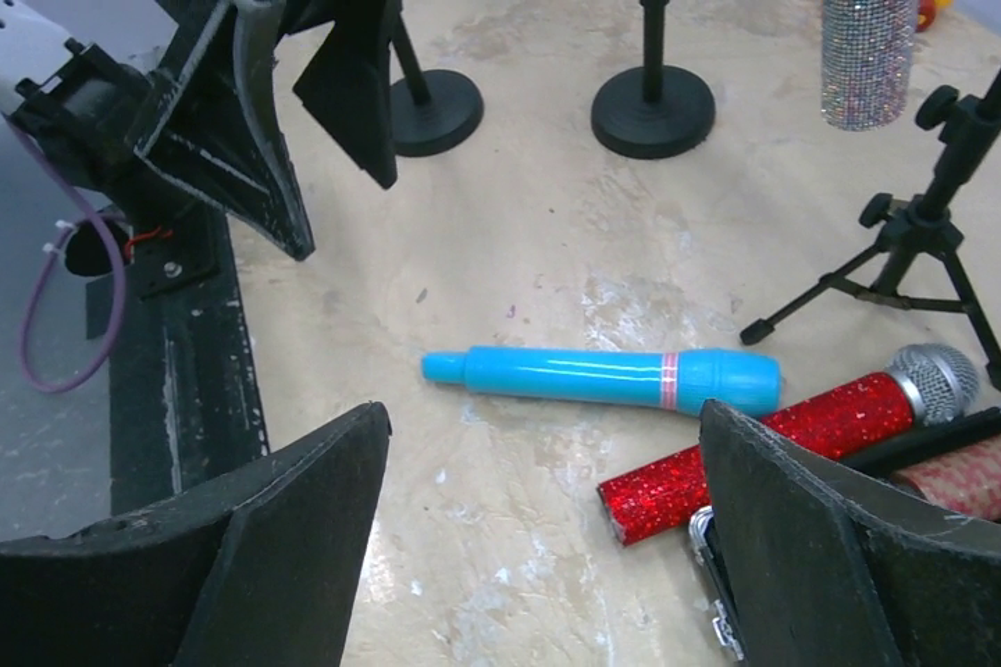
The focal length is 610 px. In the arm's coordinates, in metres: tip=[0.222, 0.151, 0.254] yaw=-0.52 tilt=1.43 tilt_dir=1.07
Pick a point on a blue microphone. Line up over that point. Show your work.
Blue microphone: at (670, 381)
Spot straight below the gripper: (596, 626)
Error right in the picture ≈ 0.055 m
Error up in the picture ≈ 0.129 m
Picture right, in the arm's axes = (cos(yaw), sin(yaw)) = (cos(-0.52), sin(-0.52)) = (0.868, -0.497)
Picture up, in the arm's axes = (-sin(yaw), cos(yaw)) = (0.497, 0.868)
Move = error right × picture right + error up × picture up = 0.055 × (0.868, -0.497) + 0.129 × (0.497, 0.868) = (0.112, 0.085) m
New position = tip + move = (0.222, 0.151) + (0.112, 0.085) = (0.334, 0.236) m
Length of the move = √(0.112² + 0.085²) = 0.141 m
Lined up to begin with (within 0.02 m)? 0.141 ≥ 0.02, so no
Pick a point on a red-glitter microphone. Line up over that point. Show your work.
Red-glitter microphone: at (921, 392)
Spot straight below the gripper: (596, 626)
Error right in the picture ≈ 0.194 m
Error up in the picture ≈ 0.108 m
Picture right, in the arm's axes = (cos(yaw), sin(yaw)) = (cos(-0.52), sin(-0.52)) = (0.868, -0.497)
Picture up, in the arm's axes = (-sin(yaw), cos(yaw)) = (0.497, 0.868)
Move = error right × picture right + error up × picture up = 0.194 × (0.868, -0.497) + 0.108 × (0.497, 0.868) = (0.222, -0.003) m
New position = tip + move = (0.222, 0.151) + (0.222, -0.003) = (0.444, 0.148) m
Length of the move = √(0.222² + (-0.003)²) = 0.222 m
Lined up to begin with (within 0.02 m)? 0.222 ≥ 0.02, so no
